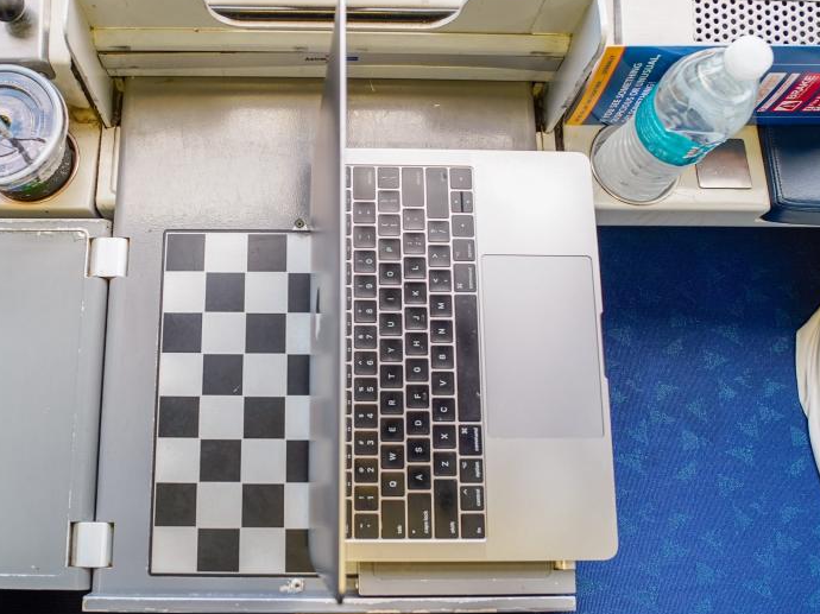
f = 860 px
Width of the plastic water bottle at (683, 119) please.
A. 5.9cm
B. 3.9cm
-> A
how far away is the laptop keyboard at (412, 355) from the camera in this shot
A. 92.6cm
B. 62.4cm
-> B
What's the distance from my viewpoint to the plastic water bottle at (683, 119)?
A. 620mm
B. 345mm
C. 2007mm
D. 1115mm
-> A
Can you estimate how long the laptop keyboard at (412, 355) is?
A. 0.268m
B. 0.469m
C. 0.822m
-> A
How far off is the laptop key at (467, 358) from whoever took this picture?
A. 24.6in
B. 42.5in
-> A
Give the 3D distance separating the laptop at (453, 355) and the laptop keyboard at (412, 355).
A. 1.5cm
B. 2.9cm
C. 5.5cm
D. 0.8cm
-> B
